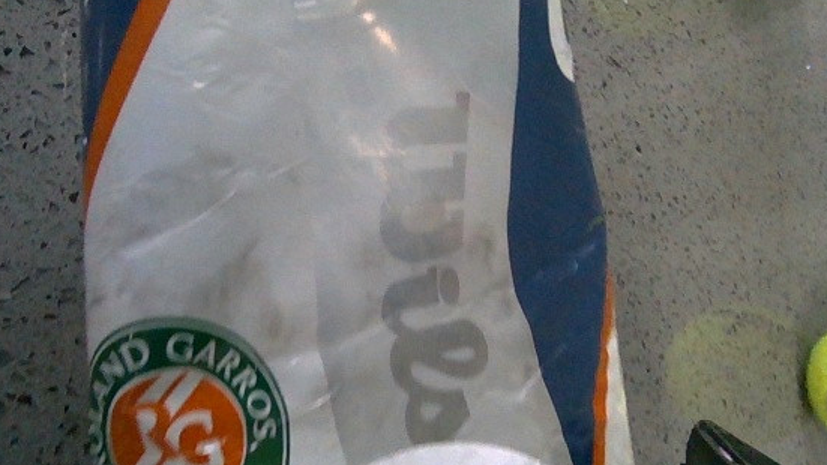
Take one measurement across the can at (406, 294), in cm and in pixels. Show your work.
Physical span ~ 7.4 cm
Edges: (86, 294), (611, 294)
Span in the image = 611 - 86 = 525 px
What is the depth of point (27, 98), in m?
0.113
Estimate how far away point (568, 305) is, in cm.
8.7
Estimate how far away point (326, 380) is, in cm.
7.1
